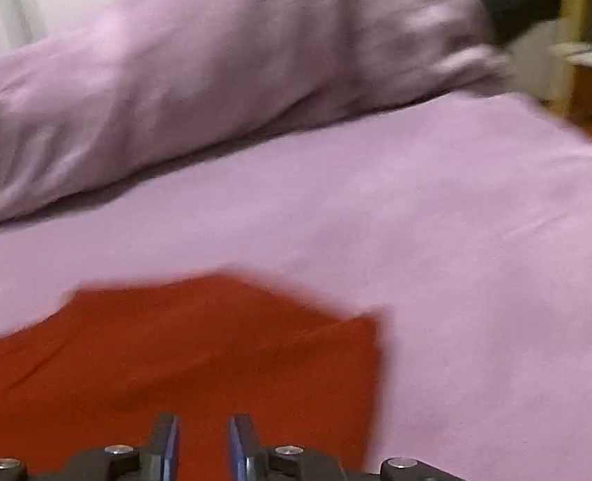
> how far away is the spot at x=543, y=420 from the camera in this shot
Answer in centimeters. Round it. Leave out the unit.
19
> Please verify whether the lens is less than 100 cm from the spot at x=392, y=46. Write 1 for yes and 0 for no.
1
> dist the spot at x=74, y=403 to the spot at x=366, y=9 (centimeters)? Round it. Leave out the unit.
46
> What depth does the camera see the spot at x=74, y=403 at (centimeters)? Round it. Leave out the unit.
23
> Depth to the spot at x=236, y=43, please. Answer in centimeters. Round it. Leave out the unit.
48
